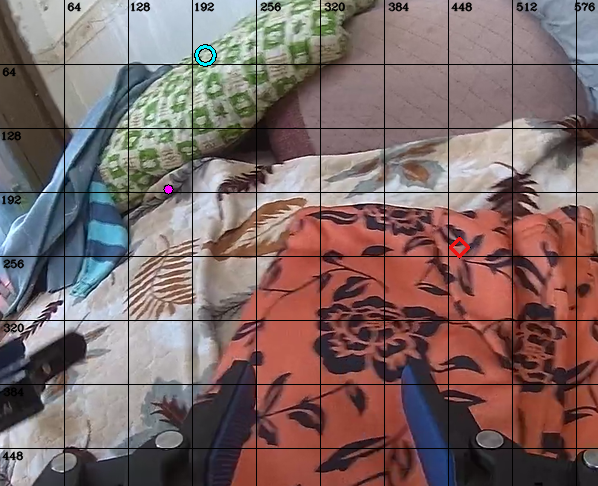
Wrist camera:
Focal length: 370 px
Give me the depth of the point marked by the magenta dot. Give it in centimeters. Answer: Looks like 63.2 cm.
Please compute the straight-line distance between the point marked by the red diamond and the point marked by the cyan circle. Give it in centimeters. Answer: Around 56.8 cm, point to point.
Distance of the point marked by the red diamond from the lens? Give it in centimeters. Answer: Somewhere near 24.4 cm.
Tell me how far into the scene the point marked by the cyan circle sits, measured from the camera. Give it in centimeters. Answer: 59.9 cm or so.
